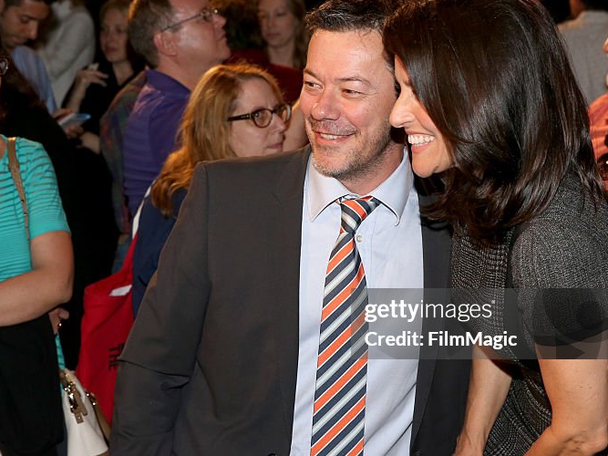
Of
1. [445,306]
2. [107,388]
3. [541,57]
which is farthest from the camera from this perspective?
[107,388]

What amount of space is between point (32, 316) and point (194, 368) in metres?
0.68

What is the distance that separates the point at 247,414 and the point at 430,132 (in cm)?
78

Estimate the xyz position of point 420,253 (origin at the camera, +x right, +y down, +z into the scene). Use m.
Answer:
(0.29, 0.07, 2.40)

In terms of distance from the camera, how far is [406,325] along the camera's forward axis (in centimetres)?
234

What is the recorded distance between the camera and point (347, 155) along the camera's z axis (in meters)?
2.33

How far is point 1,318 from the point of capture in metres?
2.72

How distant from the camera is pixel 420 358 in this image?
2.34 m

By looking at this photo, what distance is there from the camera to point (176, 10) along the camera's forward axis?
462cm

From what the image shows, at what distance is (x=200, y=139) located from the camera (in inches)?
136

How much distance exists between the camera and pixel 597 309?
189cm

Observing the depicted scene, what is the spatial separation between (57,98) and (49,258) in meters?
4.50

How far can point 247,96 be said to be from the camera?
136 inches

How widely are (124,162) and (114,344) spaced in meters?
1.54

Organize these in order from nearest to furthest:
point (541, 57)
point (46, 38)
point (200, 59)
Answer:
point (541, 57), point (200, 59), point (46, 38)

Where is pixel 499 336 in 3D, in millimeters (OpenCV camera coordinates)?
(424, 237, 2080)

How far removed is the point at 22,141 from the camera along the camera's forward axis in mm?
2963

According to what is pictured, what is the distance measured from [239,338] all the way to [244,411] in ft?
0.56

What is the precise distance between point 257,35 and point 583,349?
4.11 meters

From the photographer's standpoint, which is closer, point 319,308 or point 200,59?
point 319,308

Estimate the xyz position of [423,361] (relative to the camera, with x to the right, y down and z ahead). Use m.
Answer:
(0.29, 0.33, 2.33)

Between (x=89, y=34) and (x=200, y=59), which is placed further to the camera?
(x=89, y=34)
